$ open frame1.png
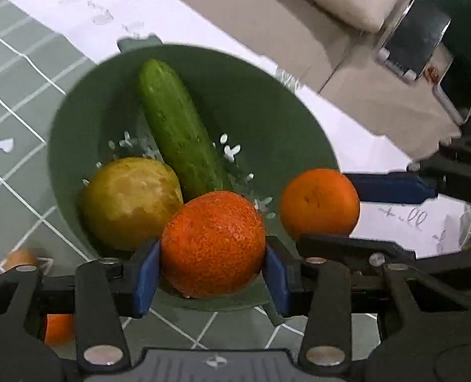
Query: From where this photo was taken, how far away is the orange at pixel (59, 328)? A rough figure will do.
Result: 20 cm
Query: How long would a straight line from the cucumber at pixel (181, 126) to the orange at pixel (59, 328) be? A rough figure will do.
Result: 15 cm
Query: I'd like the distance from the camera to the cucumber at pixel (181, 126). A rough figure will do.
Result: 25 cm
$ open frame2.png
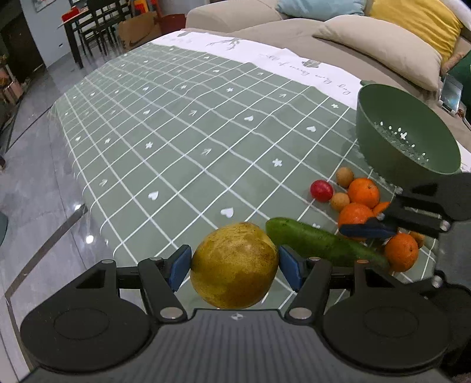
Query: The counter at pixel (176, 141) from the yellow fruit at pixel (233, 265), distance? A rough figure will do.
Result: 27 cm
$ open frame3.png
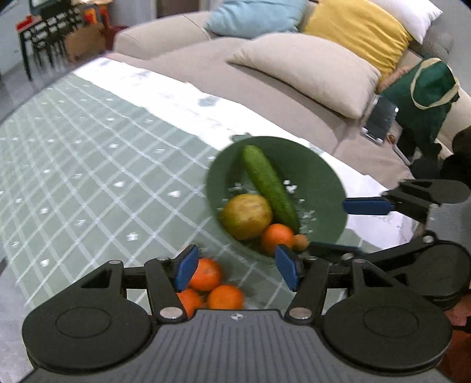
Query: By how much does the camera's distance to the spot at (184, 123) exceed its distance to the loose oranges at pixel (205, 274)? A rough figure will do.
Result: 19 cm
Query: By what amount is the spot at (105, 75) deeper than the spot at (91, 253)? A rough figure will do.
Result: 30 cm
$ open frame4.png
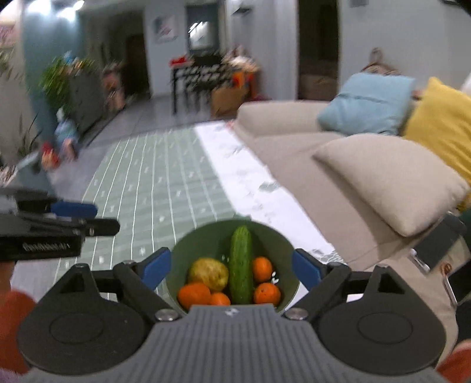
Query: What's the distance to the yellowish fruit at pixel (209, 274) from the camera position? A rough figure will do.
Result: 31 cm
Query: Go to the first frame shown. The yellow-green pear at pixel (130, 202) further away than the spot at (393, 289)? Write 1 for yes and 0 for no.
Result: 1
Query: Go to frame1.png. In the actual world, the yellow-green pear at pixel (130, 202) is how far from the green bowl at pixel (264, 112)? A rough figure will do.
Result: 14 cm
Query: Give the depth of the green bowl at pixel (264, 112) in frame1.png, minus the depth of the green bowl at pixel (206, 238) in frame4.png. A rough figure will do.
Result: -7 cm
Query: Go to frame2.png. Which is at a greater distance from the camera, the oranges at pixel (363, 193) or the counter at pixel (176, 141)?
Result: The counter
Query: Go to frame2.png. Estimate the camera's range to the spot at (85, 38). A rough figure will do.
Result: 191 cm
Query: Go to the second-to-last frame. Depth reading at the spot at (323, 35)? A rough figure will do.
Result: 67 cm
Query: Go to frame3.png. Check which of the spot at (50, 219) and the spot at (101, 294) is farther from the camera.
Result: The spot at (50, 219)
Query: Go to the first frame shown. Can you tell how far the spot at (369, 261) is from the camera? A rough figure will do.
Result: 15 cm
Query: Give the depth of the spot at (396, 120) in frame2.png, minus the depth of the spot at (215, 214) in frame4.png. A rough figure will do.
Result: -20 cm
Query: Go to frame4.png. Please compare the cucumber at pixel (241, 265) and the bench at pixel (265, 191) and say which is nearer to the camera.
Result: The cucumber
